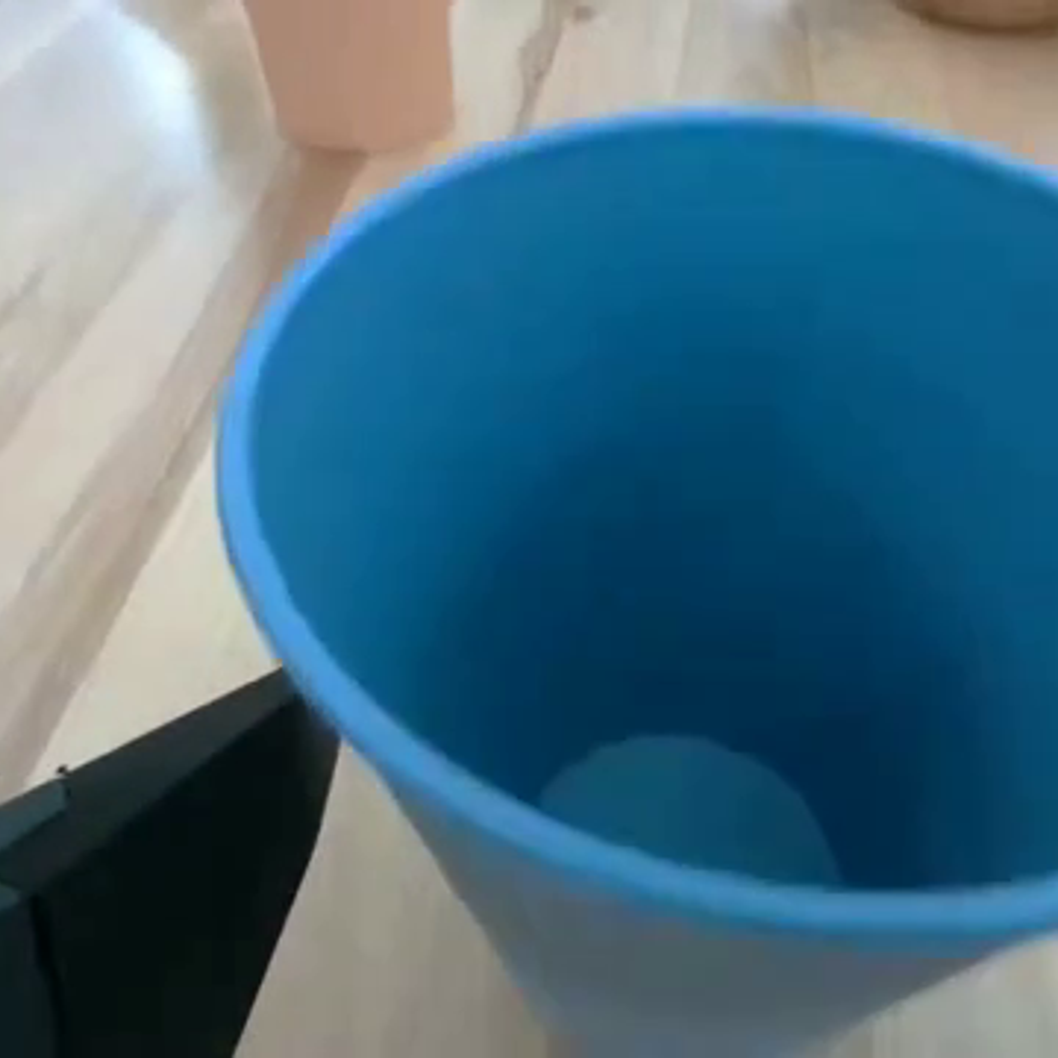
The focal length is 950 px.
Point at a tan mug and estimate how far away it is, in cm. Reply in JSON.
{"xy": [357, 54], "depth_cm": 27.6}
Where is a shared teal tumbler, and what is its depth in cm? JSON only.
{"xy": [812, 524], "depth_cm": 12.2}
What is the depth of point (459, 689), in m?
0.121
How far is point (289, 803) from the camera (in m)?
0.093
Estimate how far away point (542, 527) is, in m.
0.120
